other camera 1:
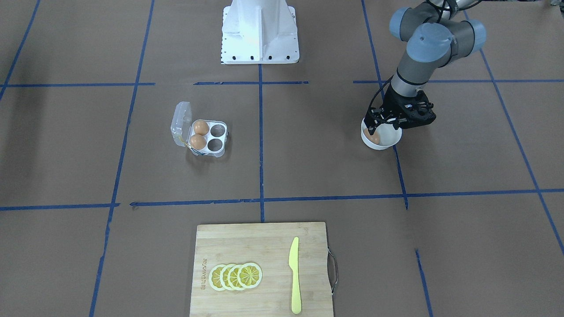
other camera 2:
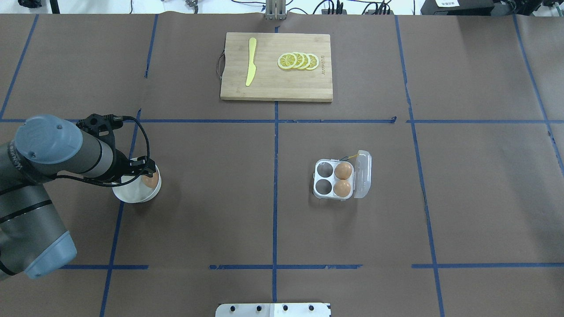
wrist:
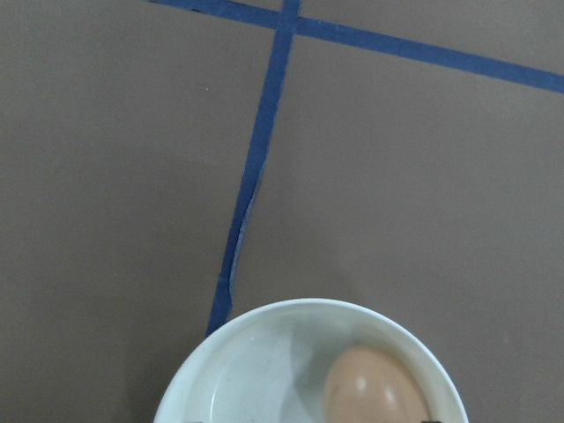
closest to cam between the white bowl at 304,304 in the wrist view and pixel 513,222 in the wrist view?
The white bowl at 304,304 in the wrist view
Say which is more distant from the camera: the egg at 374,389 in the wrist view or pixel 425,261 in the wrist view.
Pixel 425,261 in the wrist view
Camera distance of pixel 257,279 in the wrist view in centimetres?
20.2 centimeters
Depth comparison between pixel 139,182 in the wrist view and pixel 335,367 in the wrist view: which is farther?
Pixel 139,182 in the wrist view
